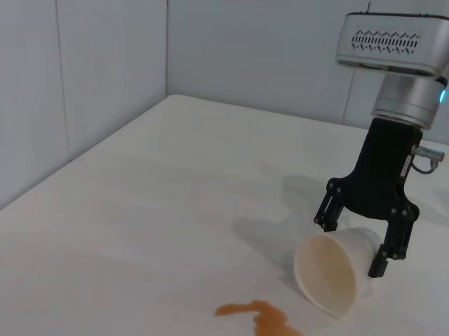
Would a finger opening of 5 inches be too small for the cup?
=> nope
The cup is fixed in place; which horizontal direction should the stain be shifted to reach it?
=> right
